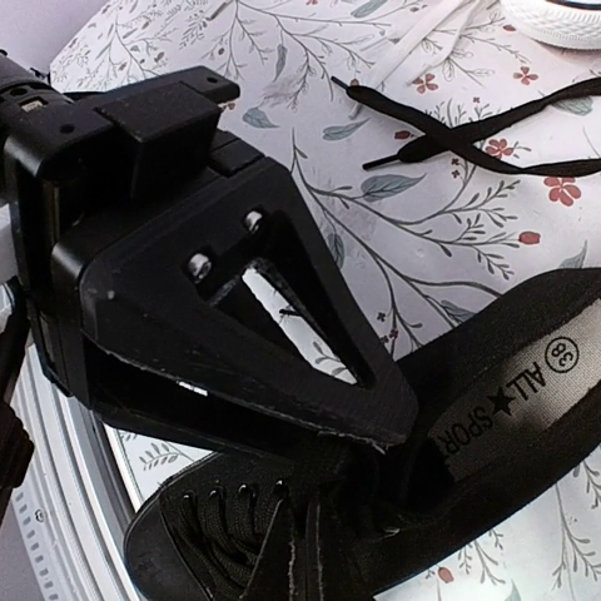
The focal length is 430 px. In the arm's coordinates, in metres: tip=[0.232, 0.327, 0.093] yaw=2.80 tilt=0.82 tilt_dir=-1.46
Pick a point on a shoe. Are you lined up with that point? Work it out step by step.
Shoe: pixel (526, 387)
Spot straight below the gripper: (342, 498)
Gap right in the picture ≈ 0.056 m
Gap up in the picture ≈ 0.030 m
Picture right, in the arm's axes = (cos(yaw), sin(yaw)) = (cos(2.80), sin(2.80)) = (-0.942, 0.335)
Picture up, in the arm's axes = (-sin(yaw), cos(yaw)) = (-0.335, -0.942)
Move = gap right × picture right + gap up × picture up = 0.056 × (-0.942, 0.335) + 0.030 × (-0.335, -0.942) = (-0.063, -0.009) m
Goal = tip + move = (0.232, 0.327) + (-0.063, -0.009) = (0.169, 0.318) m
Length of the move = √((-0.063)² + (-0.009)²) = 0.064 m
Lined up (within 0.02 m)? 0.064 ≥ 0.02, so no
